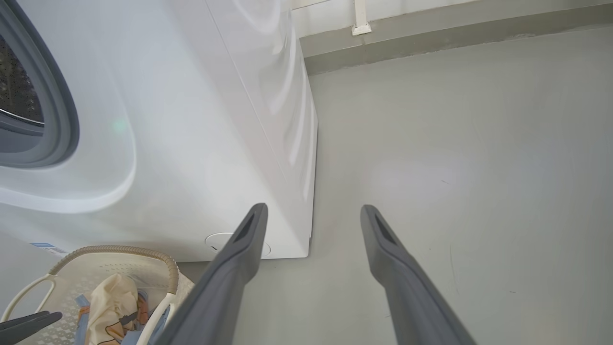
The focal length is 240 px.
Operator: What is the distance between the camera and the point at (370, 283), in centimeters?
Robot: 35.7 centimeters
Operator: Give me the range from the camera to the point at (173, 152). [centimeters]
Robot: 22.3 centimeters
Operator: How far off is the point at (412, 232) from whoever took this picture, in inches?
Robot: 15.5 inches
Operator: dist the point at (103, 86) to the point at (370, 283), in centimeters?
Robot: 40.0 centimeters
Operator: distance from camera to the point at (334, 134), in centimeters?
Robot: 63.4 centimeters
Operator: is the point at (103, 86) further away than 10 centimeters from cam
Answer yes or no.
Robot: yes
